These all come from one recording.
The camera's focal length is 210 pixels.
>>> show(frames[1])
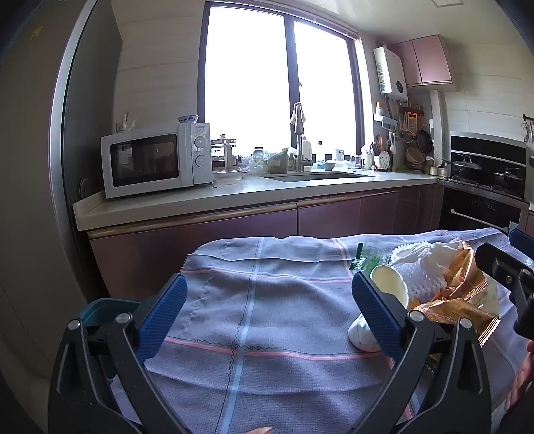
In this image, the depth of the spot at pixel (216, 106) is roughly 45.8 inches.
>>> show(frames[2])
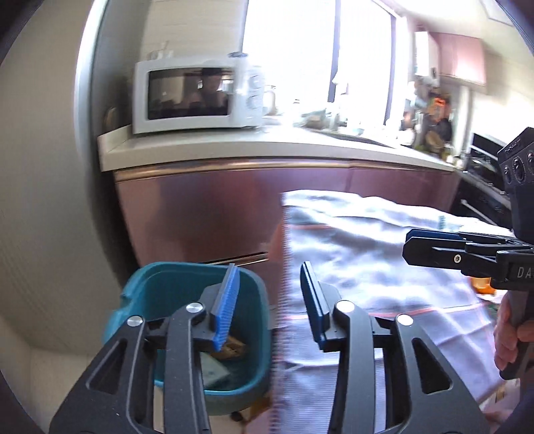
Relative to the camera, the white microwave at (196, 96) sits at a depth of 21.4 inches.
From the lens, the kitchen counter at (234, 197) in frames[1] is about 24.6 inches away.
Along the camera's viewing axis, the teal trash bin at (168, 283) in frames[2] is 11.2 inches out.
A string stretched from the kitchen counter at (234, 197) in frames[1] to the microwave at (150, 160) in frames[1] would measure 14.7 inches.
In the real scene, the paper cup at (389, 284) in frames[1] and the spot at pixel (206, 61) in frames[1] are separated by 59.1 inches, point to point.
